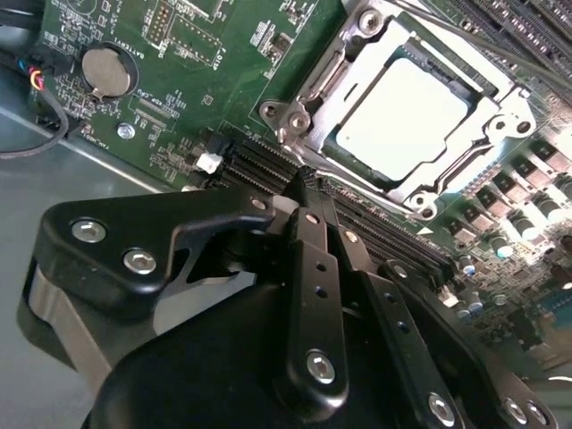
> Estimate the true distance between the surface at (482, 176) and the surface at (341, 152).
0.068 m
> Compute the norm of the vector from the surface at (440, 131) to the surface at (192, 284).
0.117 m
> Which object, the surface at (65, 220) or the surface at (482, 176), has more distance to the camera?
The surface at (482, 176)
